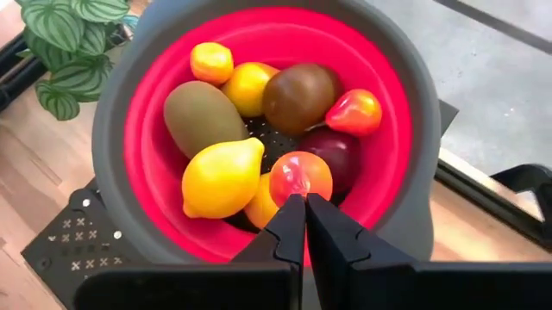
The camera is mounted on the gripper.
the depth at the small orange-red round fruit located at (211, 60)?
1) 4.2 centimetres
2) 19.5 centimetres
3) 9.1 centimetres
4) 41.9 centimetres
2)
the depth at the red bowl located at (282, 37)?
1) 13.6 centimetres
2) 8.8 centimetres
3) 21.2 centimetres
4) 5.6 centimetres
3)
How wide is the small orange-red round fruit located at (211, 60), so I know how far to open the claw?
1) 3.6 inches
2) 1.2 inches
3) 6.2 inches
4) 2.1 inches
2)
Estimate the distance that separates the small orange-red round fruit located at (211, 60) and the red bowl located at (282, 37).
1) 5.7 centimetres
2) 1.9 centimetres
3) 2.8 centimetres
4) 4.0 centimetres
1)
